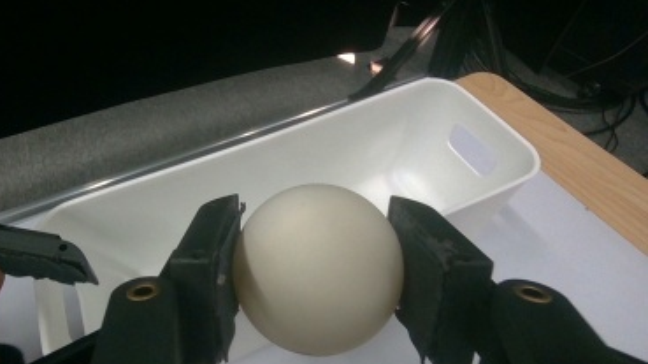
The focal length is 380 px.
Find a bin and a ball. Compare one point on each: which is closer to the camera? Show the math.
Bin: pixel (466, 185), depth: about 27.5 cm
Ball: pixel (316, 268), depth: about 7.5 cm
Depths: 7.5 < 27.5
Answer: ball
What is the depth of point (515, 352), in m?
0.06
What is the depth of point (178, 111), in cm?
134.0
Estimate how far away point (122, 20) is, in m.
0.95
